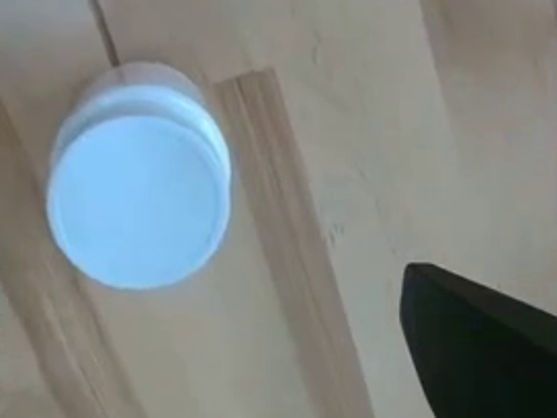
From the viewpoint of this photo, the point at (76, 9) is 0.176 m away.
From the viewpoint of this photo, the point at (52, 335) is 0.205 m away.
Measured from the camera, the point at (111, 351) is 0.210 m away.
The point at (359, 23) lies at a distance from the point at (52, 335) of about 0.133 m.
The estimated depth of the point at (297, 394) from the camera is 0.228 m.
